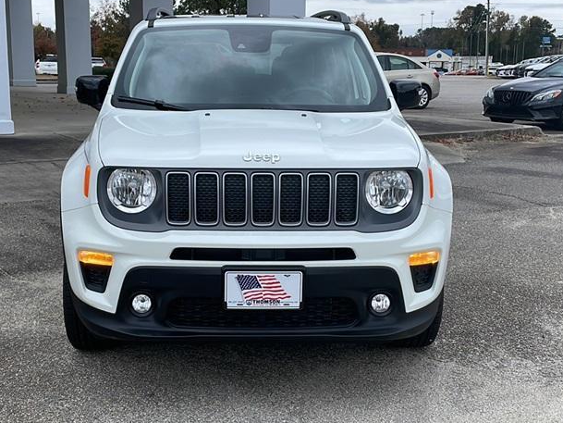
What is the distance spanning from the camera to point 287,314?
3.50m

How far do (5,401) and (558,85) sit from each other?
1496 cm

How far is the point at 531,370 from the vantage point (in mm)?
4152

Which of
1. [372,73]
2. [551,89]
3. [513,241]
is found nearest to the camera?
[372,73]

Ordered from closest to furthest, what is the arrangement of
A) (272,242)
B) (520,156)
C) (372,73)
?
(272,242)
(372,73)
(520,156)

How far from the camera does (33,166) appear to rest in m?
9.98

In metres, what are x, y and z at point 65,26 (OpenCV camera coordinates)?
(-6.83, -5.84, 24.71)

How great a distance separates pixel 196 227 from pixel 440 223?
115 cm

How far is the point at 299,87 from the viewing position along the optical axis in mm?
4664

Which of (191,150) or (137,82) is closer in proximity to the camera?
(191,150)

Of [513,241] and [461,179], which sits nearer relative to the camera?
[513,241]

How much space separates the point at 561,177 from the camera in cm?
1051

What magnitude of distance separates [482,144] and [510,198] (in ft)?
16.5

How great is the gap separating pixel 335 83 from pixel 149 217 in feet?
5.81

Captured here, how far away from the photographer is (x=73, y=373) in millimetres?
3915

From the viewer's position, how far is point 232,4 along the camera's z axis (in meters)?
41.8

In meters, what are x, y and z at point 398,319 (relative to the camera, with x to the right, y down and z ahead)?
(0.53, 0.49, 3.58)

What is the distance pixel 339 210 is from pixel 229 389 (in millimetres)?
1041

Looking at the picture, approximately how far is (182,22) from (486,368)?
2.81m

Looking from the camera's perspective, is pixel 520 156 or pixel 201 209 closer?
pixel 201 209

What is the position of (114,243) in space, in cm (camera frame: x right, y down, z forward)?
(-73, 14, 339)

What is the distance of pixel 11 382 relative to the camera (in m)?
3.78

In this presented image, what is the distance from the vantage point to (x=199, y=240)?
337 centimetres
